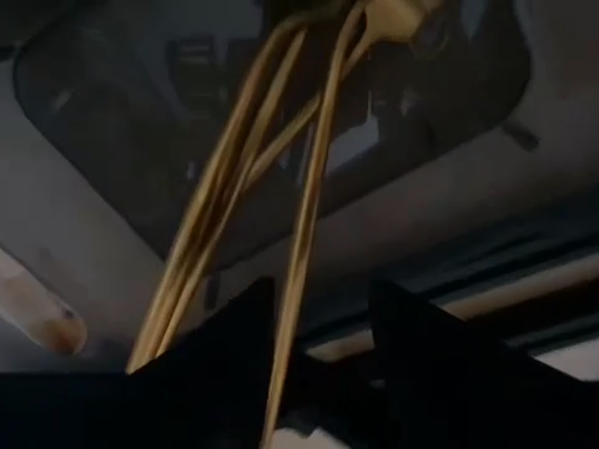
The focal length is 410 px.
Checking point (241, 333) against point (16, 319), the farther from the camera turns out to be point (16, 319).
Out of point (171, 172) and point (338, 331), the one further from the camera is point (338, 331).
Of point (468, 232) and point (391, 124), the one farther from the camera is point (468, 232).
The segment joining point (338, 331) and point (392, 317) has a length of 124 mm.
The picture puts point (392, 317) at a depth of 87 mm.
The estimated distance from point (16, 319) to point (391, 124) is 221 mm.
